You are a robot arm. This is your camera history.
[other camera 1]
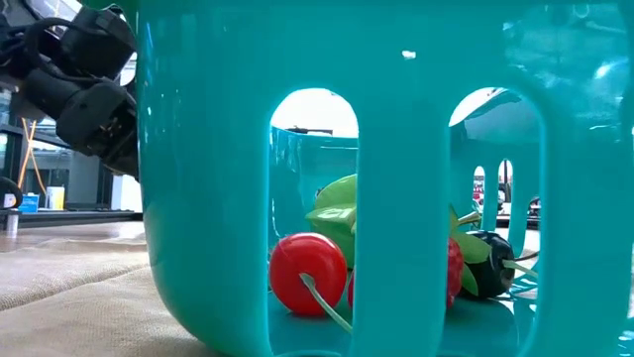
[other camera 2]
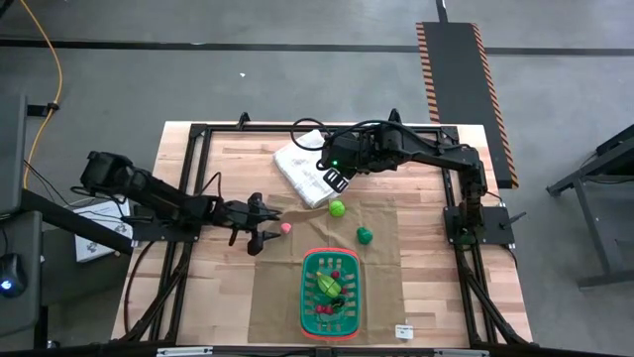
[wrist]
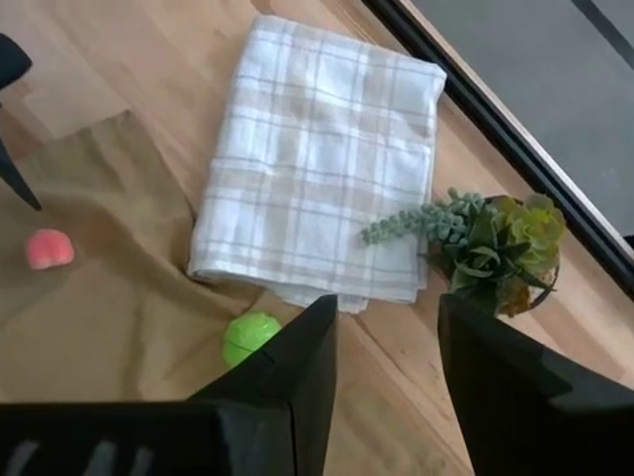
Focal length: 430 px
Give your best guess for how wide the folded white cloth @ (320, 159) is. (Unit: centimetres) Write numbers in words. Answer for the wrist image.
Twenty centimetres.
